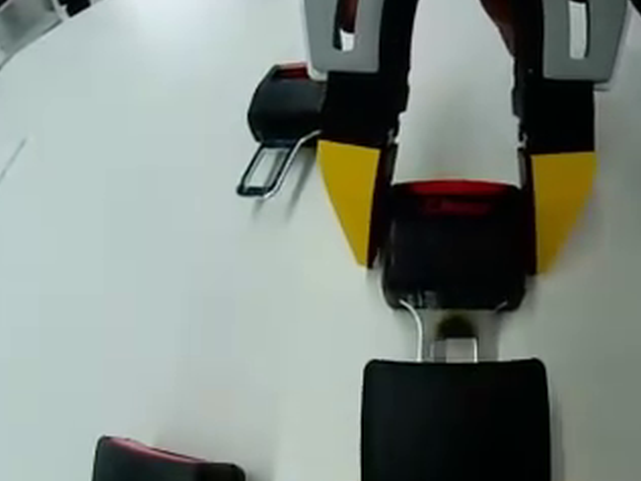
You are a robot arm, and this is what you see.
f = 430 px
Q: Measure how far the surface at [603, 31] and the surface at [185, 297] are from each other. Answer in centimetres. Roughly is fine. Leave out the unit.
A: 18
Q: Measure how far the surface at [248, 329] and the surface at [88, 352] are from each other. Answer in centimetres. Roughly is fine. Leave out the unit.
A: 9
Q: Measure how far the surface at [151, 415] and the surface at [372, 451] are from each other. Answer in centimetres. Roughly is fine. Leave out the unit.
A: 10
